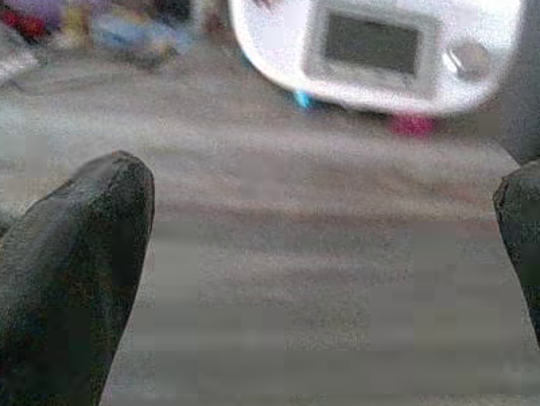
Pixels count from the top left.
[request] Between the surface at 201,58 and the surface at 318,35, what's closest to the camera?
a: the surface at 201,58
b: the surface at 318,35
[reply] b: the surface at 318,35
[request] From where this photo was taken, how far away is the surface at 2,54?
a: 10 inches
b: 65 inches
c: 35 inches
d: 19 inches
[reply] d: 19 inches
[request] Taking 7.8 inches as the threshold, is the surface at 24,57 beyond it from the camera?
a: No
b: Yes
[reply] b: Yes
[request] What distance separates the surface at 414,239 from the camera?
a: 8 inches
b: 13 inches
[reply] b: 13 inches
